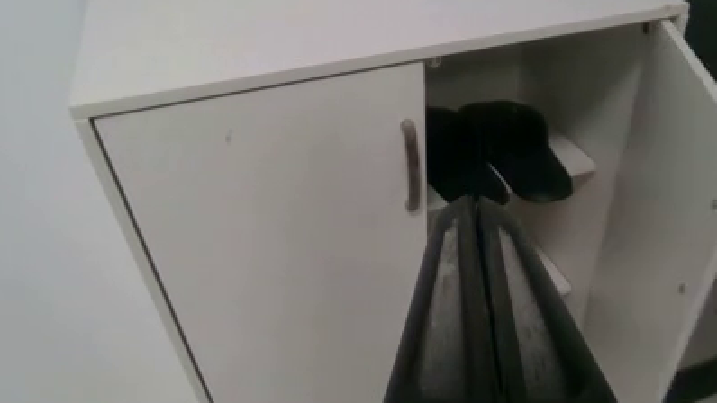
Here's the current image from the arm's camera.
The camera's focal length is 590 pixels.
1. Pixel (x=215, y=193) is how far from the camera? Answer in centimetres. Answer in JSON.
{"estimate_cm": 47.1}
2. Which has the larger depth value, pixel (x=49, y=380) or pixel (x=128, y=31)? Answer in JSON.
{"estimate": "pixel (x=49, y=380)"}
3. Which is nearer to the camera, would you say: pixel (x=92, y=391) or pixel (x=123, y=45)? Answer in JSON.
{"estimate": "pixel (x=123, y=45)"}
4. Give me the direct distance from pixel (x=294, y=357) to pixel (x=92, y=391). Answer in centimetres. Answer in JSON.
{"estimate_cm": 48.7}
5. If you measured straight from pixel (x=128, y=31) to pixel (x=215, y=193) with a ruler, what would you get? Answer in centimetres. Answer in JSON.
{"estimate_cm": 15.6}
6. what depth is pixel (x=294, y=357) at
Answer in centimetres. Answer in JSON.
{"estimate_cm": 59.9}
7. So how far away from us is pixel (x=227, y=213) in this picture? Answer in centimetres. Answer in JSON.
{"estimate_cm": 48.3}
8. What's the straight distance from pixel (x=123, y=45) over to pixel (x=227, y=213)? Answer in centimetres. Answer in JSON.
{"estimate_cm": 14.8}
